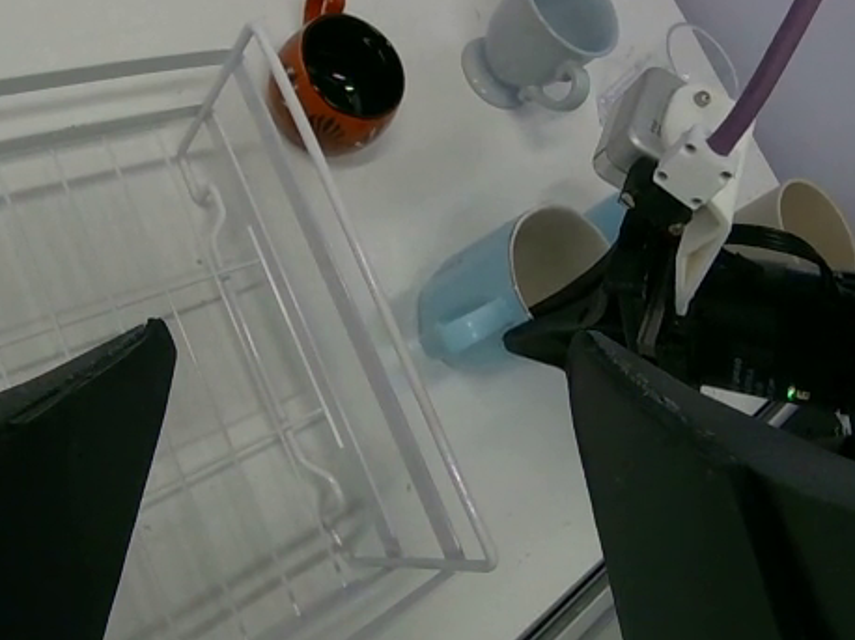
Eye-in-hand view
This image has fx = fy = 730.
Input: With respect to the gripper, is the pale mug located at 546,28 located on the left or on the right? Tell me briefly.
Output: Hmm, right.
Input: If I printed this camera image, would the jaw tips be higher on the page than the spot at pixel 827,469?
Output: Yep.
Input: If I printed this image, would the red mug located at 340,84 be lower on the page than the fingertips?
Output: Nope.
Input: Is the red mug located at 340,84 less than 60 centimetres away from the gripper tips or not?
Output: Yep.
